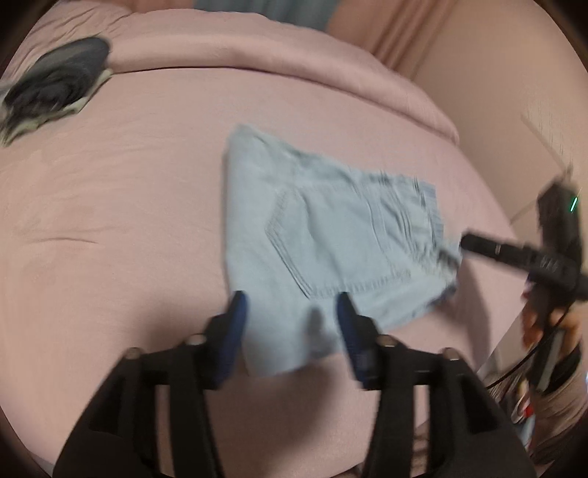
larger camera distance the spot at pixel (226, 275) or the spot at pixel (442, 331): the spot at pixel (442, 331)
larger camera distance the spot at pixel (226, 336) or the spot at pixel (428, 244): the spot at pixel (428, 244)
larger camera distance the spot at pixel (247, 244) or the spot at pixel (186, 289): the spot at pixel (247, 244)
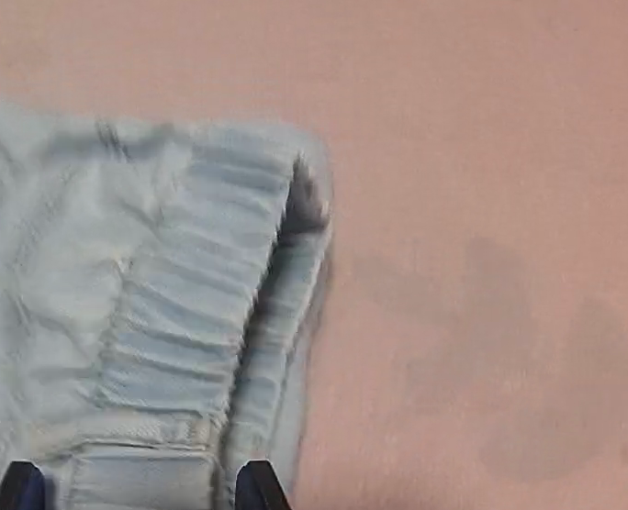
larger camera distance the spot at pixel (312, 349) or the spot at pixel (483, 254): the spot at pixel (483, 254)
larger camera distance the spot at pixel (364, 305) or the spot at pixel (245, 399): the spot at pixel (364, 305)
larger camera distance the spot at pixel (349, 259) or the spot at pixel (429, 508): the spot at pixel (349, 259)
